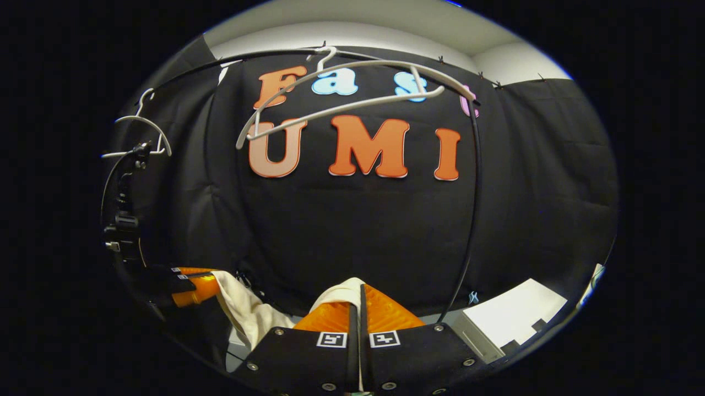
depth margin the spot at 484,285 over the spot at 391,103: 24 cm
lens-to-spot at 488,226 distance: 93 cm
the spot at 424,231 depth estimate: 93 cm
